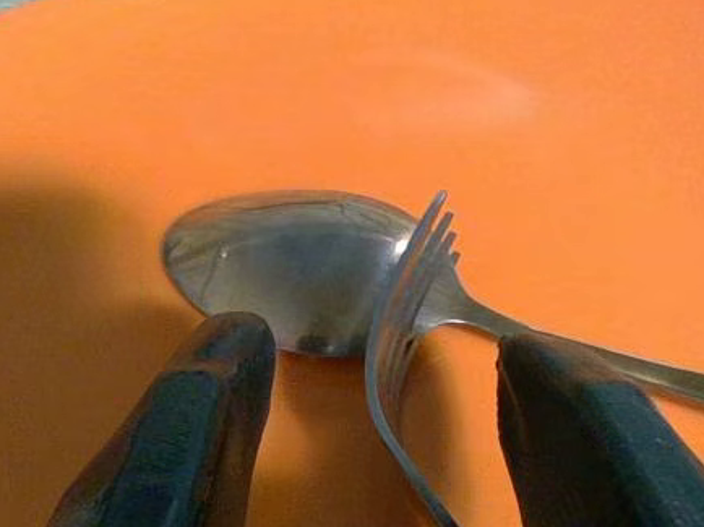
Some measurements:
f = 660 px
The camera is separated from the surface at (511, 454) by 9.5 centimeters.
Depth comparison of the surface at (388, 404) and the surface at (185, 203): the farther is the surface at (185, 203).
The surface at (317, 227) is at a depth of 13.9 centimeters.
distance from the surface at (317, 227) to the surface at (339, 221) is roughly 0.5 centimeters
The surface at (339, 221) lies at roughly 14.0 centimeters from the camera.
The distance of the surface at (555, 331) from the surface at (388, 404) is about 3.8 centimeters.
